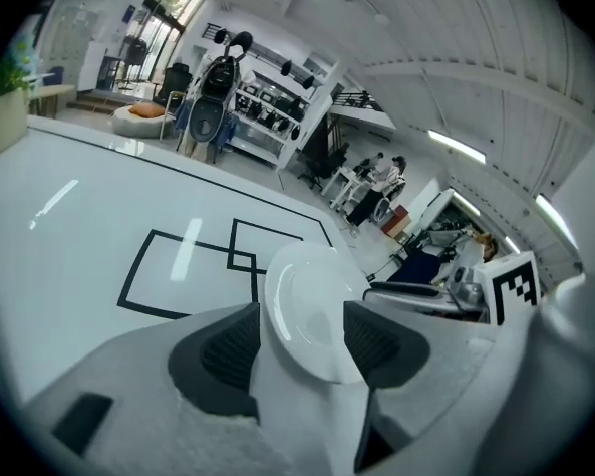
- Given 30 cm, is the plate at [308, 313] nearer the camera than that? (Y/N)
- Y
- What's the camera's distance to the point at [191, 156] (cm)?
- 140.6 cm
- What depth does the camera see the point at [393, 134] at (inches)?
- 158.4 in
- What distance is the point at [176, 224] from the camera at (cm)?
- 11.9 cm
